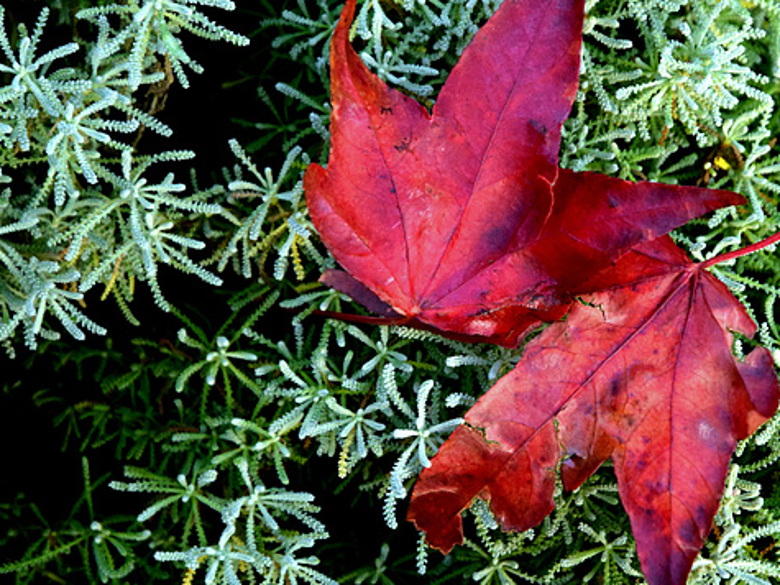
From the camera, how far is the smaller red leaf located at (618, 411)? Roughly is fine. Answer: The depth is 26 centimeters.
Please compute the straight-line distance between the smaller red leaf located at (618, 411) and the large red leaf located at (481, 175). Roughly is fine. Answer: roughly 6 centimeters
Not the pixel distance, the real one: how far is the surface at (470, 209) from the surface at (171, 303)? Roughly is fine. Answer: Around 8 centimeters, point to point.
How much extra depth does the surface at (58, 439) have over the large red leaf located at (481, 175)? Roughly is fine. Answer: 4 centimeters behind.
How far is the surface at (58, 439) to the surface at (429, 147)? Roughly is fine. Answer: I'd say 12 centimeters.
Give me the depth of the surface at (470, 209). Roughly is fine. Answer: Maybe 25 centimeters.
I'd like the distance from the camera to the surface at (171, 303). Roughly is fine. Answer: Roughly 29 centimeters from the viewpoint.
